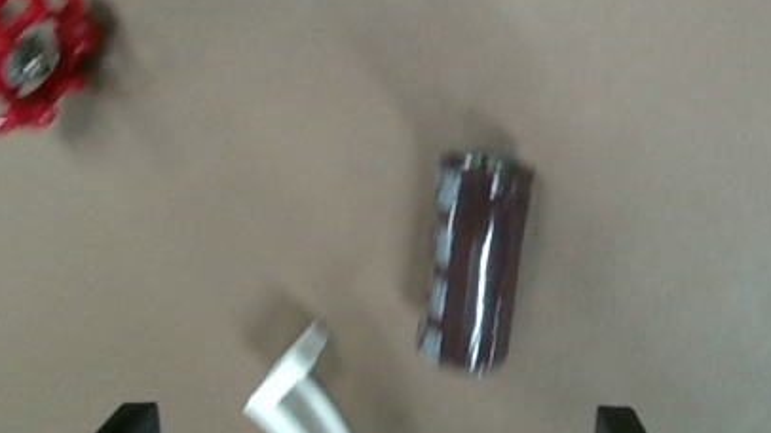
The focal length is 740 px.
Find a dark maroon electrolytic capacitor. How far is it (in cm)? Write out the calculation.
Location: (473, 261)
Edges: (461, 368), (488, 153)
Size in the image = √((488 - 461)² + (368 - 153)²) = 217 px
Actual size ≈ 6.5 cm
Distance = focal length · actual size / size in the image = 740 · 6.5 / 217 = 22.2 cm
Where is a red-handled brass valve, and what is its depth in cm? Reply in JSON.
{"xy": [2, 46], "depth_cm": 20.1}
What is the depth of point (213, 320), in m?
0.259
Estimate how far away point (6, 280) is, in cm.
26.5
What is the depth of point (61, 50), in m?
0.224
